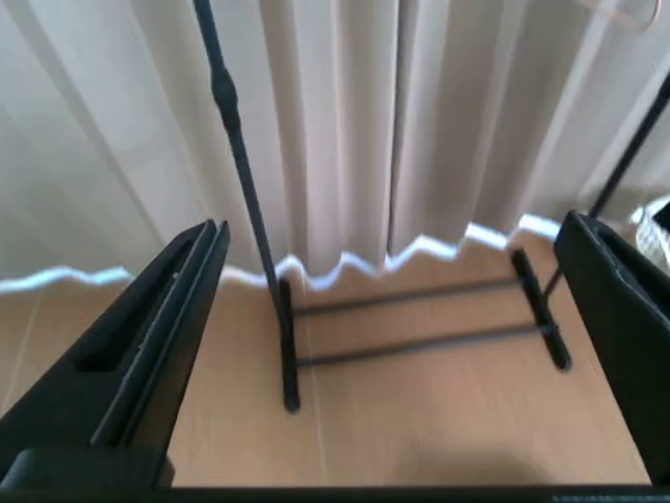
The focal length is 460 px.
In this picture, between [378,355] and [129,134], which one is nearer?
[129,134]

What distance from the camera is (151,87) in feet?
2.993

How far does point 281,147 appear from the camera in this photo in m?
1.069

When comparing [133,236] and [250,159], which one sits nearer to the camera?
[250,159]

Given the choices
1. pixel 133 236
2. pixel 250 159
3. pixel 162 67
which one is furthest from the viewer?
pixel 133 236

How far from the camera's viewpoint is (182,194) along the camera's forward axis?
3.788 feet

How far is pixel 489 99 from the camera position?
1.018 metres

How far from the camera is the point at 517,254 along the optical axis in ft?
4.751

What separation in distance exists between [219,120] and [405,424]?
0.868 metres

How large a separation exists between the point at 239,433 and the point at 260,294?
0.423 meters

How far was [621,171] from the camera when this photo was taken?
88.6cm

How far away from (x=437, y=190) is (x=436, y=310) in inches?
14.26

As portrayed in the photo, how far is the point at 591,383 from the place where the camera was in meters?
1.206

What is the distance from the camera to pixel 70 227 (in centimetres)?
123.8

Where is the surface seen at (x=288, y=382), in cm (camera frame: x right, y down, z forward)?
(-12.5, 35.3, 123.9)

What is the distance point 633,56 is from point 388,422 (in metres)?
1.057

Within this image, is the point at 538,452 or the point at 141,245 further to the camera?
the point at 141,245

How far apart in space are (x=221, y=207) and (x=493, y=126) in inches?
28.24

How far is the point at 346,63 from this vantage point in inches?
36.61

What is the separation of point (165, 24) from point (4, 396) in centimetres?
108.7

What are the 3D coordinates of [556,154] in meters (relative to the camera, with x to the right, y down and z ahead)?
(0.604, -0.265, 1.211)

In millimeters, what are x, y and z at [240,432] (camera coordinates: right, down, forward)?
(-243, 468, 1189)

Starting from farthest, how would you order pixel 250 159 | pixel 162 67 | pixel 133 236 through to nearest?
1. pixel 133 236
2. pixel 250 159
3. pixel 162 67
